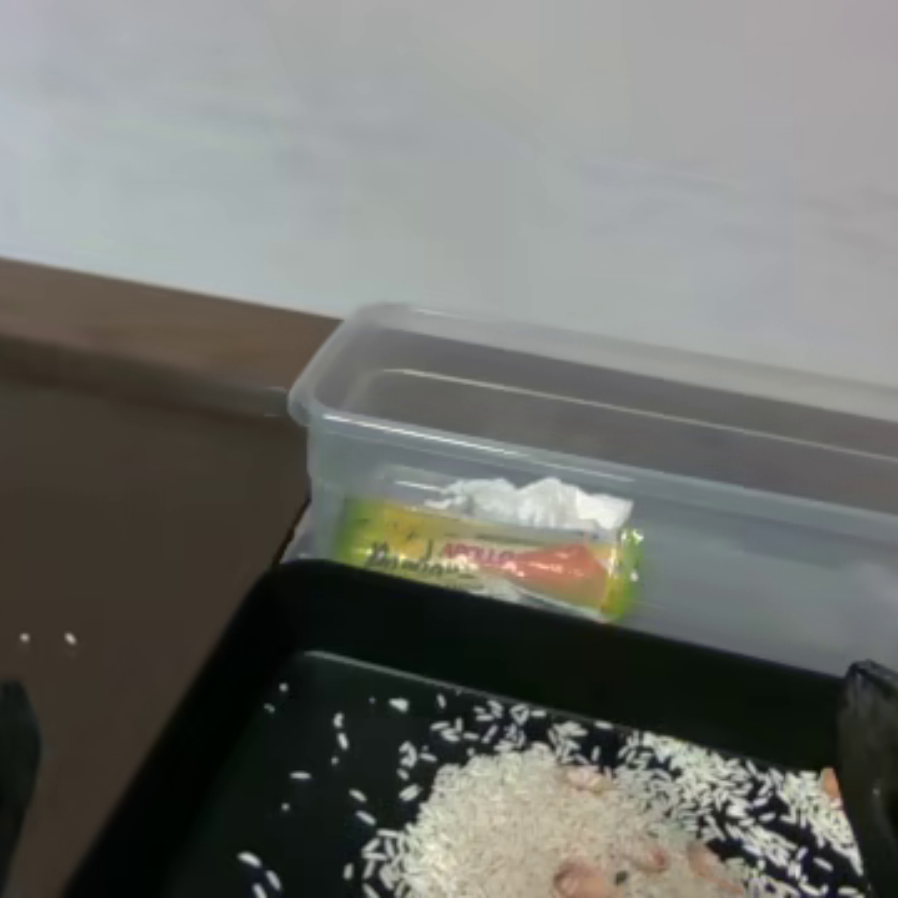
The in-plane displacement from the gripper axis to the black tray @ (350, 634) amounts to 0.03 metres to the left and 0.13 metres down.
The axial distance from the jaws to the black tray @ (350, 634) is 0.19 metres.
